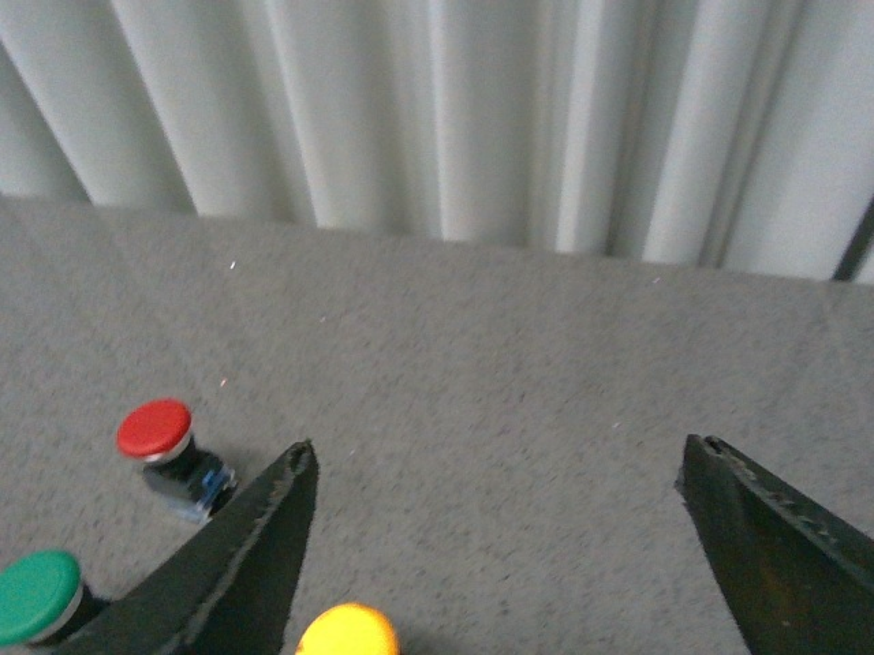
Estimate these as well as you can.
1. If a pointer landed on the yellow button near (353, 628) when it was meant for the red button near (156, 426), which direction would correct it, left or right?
left
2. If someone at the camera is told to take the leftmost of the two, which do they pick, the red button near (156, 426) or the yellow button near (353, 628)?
the red button
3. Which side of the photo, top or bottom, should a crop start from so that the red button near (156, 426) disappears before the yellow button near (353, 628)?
top
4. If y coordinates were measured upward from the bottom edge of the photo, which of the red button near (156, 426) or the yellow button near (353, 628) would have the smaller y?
the yellow button
